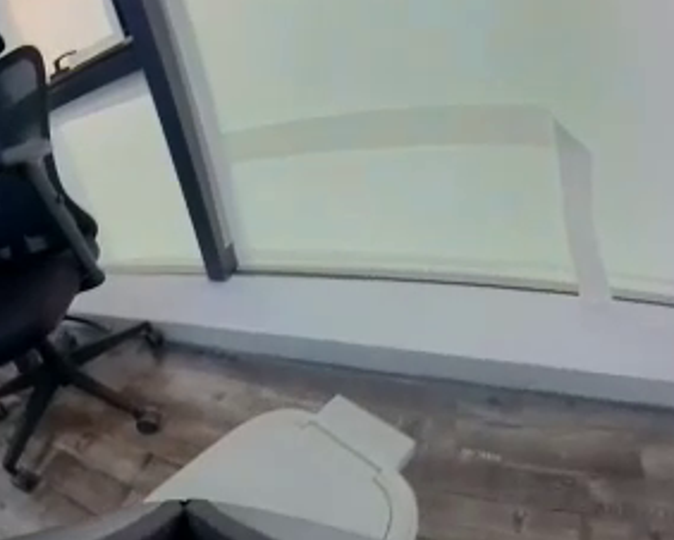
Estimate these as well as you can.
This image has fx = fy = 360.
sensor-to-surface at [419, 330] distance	99.9 centimeters.
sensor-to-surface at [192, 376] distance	98.2 centimeters.
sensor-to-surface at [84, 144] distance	116.7 centimeters.
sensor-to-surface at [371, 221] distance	117.3 centimeters.
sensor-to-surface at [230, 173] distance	117.1 centimeters.
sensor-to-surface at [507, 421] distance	84.9 centimeters.
